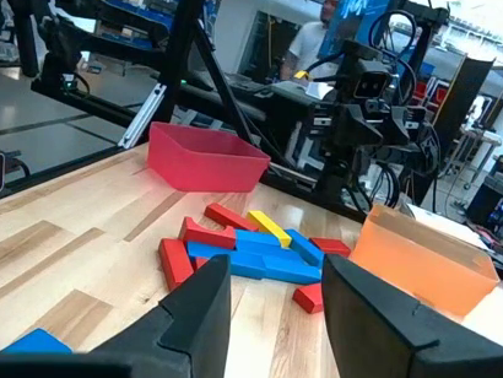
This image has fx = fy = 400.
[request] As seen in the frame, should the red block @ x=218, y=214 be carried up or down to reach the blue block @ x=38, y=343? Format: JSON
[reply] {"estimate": "down"}
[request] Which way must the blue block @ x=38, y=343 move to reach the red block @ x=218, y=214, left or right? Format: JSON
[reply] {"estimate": "right"}
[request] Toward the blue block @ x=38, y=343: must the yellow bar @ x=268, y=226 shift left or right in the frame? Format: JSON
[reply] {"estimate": "left"}
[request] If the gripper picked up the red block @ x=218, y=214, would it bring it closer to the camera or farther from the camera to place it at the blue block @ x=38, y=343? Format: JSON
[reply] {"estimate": "closer"}
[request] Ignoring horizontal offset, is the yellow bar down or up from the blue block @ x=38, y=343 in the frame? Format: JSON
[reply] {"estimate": "up"}
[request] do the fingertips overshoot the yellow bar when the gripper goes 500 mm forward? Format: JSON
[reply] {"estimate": true}
